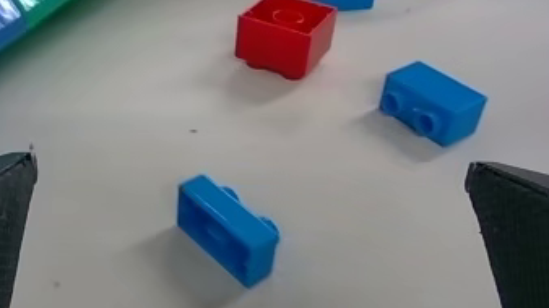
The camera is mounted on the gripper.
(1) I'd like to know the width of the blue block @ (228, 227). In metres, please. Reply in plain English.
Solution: The width of the blue block @ (228, 227) is 0.018 m.
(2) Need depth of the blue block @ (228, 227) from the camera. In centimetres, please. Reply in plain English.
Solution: From where the picture was taken, the blue block @ (228, 227) is about 17.1 cm away.
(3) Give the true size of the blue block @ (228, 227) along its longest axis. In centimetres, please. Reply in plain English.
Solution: At full length, the blue block @ (228, 227) measures close to 3.5 cm.
